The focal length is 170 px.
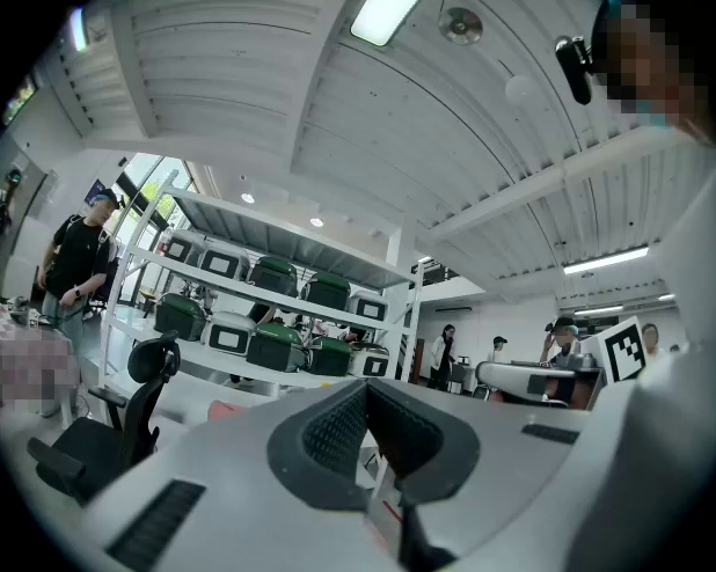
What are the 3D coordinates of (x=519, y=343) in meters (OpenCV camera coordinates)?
(3.560, 1.268, 2.908)

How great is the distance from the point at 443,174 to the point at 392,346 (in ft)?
5.662

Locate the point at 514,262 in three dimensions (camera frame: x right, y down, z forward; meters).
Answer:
(2.554, -0.394, 2.254)

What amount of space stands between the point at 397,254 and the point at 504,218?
136.4 cm

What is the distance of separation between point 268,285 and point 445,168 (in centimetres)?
177.0

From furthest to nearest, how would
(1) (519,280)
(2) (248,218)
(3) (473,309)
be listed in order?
1. (3) (473,309)
2. (1) (519,280)
3. (2) (248,218)

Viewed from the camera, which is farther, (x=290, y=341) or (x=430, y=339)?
(x=430, y=339)

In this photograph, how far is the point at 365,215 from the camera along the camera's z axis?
1.896 m

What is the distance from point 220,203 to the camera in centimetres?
82.0

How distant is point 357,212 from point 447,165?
1037 mm

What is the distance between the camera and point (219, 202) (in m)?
0.818

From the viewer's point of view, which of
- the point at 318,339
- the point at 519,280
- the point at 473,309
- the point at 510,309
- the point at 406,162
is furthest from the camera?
the point at 473,309

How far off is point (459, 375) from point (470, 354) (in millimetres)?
897

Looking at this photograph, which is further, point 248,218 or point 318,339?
point 318,339

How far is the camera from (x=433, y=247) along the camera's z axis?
2216 millimetres

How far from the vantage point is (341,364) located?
1.103 metres

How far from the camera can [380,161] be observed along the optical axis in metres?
1.443

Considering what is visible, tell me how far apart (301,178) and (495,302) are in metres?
4.695

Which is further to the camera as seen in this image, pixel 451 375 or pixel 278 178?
pixel 451 375

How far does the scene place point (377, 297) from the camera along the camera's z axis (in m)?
1.361

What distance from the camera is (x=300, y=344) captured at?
0.993 metres

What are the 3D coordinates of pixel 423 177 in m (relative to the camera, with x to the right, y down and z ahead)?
(0.640, -1.072, 1.500)

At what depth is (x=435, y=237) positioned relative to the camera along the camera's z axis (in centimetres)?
206.8
